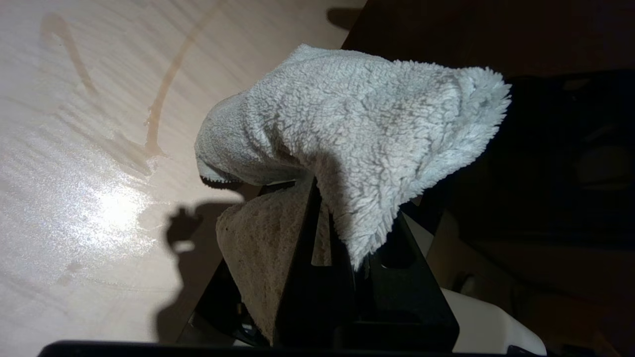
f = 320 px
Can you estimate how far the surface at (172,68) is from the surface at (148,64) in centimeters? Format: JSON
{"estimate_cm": 2.4}
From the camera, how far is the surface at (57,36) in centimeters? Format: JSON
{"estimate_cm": 30.1}
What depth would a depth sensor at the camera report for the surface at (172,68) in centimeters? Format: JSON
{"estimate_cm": 34.8}
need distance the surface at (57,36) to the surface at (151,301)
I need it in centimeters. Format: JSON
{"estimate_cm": 26.6}
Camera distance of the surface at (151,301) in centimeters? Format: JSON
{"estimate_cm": 30.9}
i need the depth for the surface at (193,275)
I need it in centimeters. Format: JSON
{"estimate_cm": 33.2}
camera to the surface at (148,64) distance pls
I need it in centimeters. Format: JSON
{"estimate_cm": 33.7}
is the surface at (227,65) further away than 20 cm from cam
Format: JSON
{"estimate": true}
